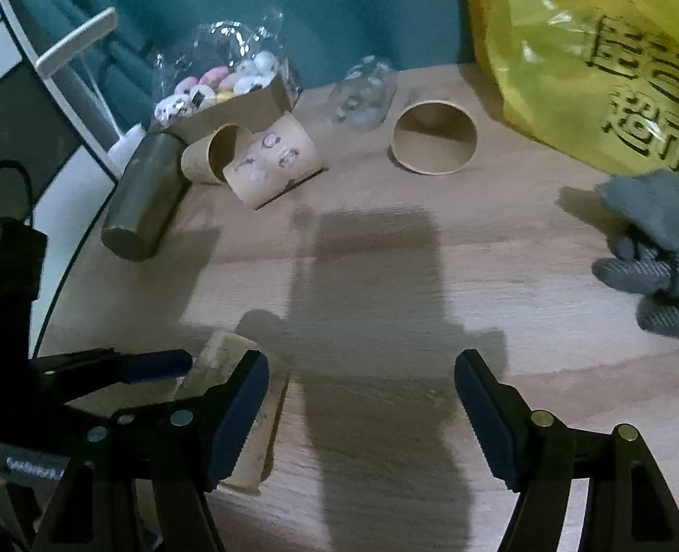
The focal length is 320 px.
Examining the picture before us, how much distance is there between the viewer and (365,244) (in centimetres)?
24.1

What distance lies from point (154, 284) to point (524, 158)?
0.385 metres

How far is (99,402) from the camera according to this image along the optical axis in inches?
9.21

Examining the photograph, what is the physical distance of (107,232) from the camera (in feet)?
0.943

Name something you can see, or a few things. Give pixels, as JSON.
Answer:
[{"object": "clear bottle", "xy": [366, 95]}]

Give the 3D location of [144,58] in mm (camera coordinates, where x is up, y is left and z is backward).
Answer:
(375, 352, -386)

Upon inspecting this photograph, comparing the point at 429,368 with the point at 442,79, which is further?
the point at 442,79

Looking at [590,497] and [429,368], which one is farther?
[429,368]

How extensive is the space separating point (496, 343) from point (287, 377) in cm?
13.1

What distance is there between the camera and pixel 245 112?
15.32 inches

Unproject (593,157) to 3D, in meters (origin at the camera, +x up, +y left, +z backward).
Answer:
(0.105, -0.221, -0.202)

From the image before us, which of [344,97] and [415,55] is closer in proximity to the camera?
[344,97]

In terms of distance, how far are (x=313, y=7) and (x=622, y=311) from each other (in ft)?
1.723

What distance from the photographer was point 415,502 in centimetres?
13.4

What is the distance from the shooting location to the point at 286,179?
286 mm

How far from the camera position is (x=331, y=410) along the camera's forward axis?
17.9 cm

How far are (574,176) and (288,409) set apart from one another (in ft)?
0.946

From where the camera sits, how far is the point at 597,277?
0.162m
